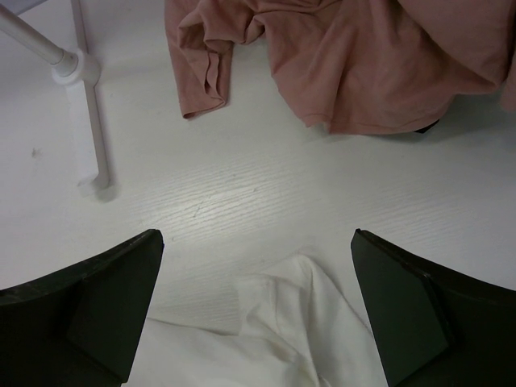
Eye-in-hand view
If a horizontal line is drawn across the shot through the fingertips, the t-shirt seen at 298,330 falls below it.
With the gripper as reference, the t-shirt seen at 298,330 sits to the right.
